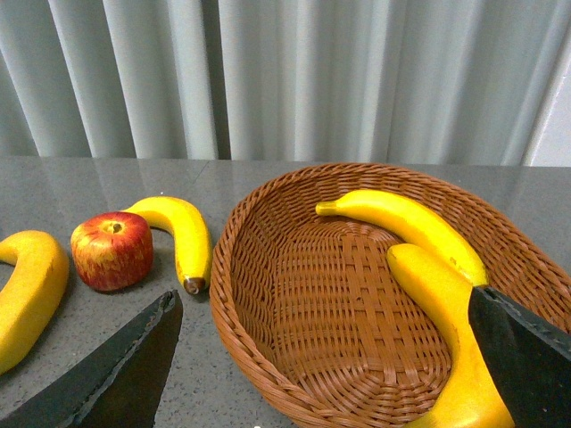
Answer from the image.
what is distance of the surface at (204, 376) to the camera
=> 25.8 centimeters
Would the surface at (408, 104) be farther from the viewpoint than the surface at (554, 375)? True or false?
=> True
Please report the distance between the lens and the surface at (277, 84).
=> 60.8 centimeters
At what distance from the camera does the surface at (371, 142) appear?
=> 62.8 centimeters
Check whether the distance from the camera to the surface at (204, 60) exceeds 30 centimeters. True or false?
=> True
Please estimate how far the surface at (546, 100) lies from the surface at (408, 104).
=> 21.3 centimeters
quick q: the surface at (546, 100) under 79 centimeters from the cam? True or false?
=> True
